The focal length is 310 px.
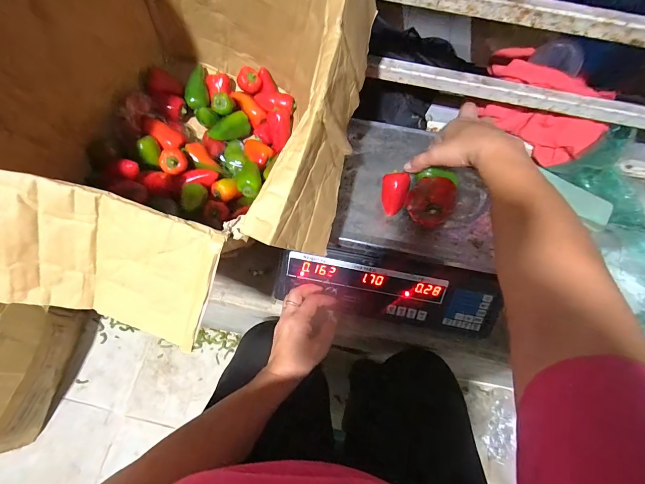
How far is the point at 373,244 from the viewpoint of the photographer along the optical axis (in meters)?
0.438

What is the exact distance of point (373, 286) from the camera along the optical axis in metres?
0.467

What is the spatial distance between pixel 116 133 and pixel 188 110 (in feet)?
0.418

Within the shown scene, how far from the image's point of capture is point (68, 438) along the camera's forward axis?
0.794 metres

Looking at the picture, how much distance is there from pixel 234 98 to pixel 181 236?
1.321 feet

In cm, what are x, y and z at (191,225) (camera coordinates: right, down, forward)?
(-10.8, -1.4, 25.7)

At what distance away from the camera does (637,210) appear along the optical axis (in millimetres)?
576

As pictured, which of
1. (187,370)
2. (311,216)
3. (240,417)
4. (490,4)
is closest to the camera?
(311,216)

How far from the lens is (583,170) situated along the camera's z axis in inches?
23.82

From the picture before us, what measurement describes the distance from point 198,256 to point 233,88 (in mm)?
450

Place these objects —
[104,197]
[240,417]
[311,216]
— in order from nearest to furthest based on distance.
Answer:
[104,197], [311,216], [240,417]

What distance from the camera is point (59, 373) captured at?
0.819 m

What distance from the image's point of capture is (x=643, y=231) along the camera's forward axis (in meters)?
0.562

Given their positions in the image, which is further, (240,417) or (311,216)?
(240,417)

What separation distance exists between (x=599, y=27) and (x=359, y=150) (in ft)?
1.143

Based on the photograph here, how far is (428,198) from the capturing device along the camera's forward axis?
1.332 feet

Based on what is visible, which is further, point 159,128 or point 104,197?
point 159,128

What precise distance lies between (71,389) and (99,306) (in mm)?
766

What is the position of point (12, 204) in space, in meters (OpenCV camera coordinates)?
(-0.243, -0.029, 0.244)

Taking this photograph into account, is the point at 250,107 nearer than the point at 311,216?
No

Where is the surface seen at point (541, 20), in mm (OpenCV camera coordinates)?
(293, -297, 417)

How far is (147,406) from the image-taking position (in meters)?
0.808

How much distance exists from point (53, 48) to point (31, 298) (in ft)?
0.967
